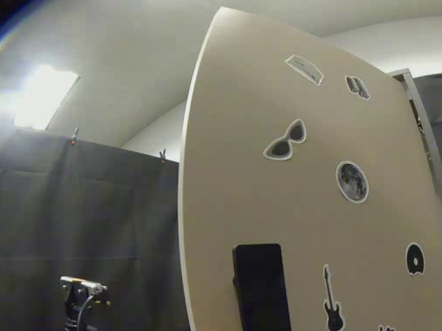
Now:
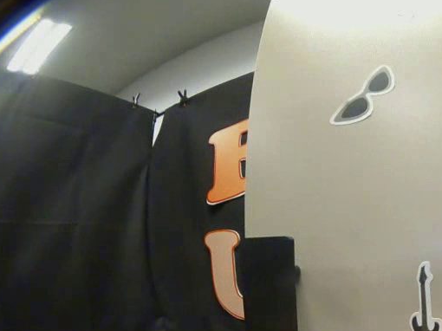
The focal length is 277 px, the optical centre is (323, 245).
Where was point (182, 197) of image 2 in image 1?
hidden
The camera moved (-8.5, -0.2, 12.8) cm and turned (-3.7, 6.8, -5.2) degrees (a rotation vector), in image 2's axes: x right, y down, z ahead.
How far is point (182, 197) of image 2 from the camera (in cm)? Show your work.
Same point in image 1: hidden, so can't triangulate
Depth ≈ 73.8 cm
